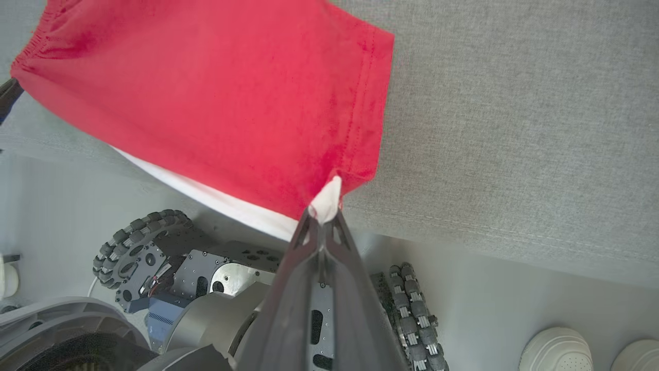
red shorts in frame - Yep.
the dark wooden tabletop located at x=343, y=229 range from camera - Can't see any dark wooden tabletop.
